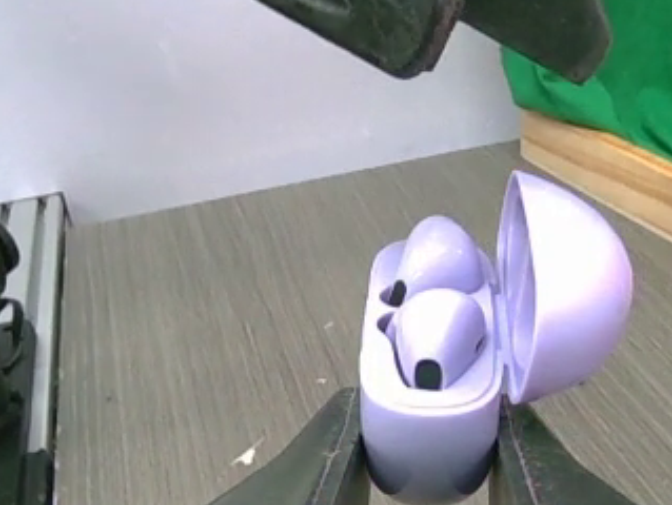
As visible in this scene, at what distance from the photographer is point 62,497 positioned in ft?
1.433

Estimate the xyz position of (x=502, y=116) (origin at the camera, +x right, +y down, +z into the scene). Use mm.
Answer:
(161, -131, 795)

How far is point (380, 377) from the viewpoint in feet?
0.373

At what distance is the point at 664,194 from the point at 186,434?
1.178ft

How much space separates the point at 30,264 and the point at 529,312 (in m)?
0.602

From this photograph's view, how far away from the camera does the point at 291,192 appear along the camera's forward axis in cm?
71.4

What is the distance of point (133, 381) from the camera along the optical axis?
0.514 meters

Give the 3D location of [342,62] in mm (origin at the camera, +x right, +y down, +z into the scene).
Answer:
(8, -166, 744)

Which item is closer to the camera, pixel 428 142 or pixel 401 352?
pixel 401 352

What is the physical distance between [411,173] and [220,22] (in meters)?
0.200

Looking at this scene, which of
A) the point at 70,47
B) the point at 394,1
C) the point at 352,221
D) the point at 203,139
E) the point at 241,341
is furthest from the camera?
the point at 203,139

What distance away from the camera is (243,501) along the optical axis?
94mm

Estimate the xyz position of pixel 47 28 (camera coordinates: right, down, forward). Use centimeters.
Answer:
(-22.3, -17.4, 69.1)

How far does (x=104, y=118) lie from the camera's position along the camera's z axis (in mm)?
732

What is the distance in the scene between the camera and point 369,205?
0.679 metres

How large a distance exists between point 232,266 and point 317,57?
0.728ft

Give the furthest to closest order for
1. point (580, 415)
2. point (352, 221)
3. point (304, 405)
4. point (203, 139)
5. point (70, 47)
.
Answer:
point (203, 139) → point (70, 47) → point (352, 221) → point (304, 405) → point (580, 415)

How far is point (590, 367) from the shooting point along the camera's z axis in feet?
0.356

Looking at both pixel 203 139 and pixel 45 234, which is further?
pixel 203 139

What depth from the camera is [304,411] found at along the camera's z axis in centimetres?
47.0

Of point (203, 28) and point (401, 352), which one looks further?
point (203, 28)

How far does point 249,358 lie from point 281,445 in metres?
0.084

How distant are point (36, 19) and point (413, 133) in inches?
12.85
